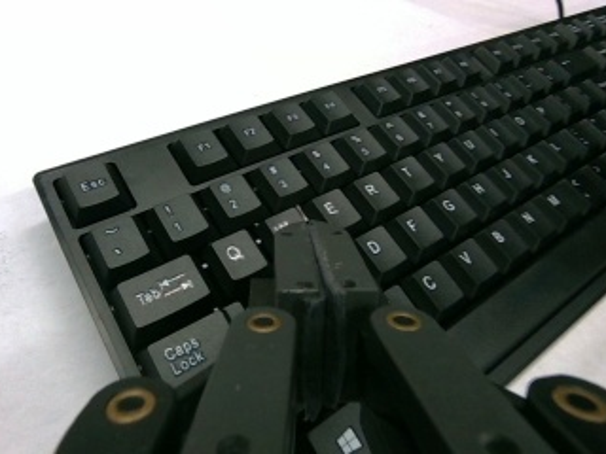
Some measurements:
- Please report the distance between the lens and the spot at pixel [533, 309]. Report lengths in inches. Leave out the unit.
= 5.6
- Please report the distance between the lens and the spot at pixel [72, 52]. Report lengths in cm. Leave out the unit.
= 17.9
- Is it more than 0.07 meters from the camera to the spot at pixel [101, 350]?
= yes
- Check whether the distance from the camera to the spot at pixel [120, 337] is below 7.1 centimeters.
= no
